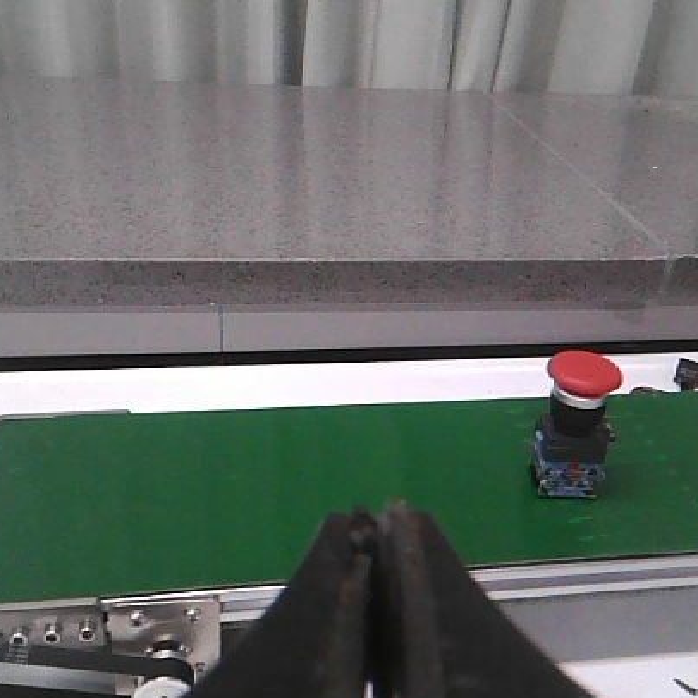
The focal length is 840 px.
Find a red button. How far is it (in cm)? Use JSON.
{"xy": [585, 373], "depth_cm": 43.6}
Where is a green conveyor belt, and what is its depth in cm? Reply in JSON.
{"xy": [88, 506], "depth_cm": 43.3}
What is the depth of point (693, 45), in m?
1.277
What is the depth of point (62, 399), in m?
0.641
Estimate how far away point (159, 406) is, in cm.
63.9
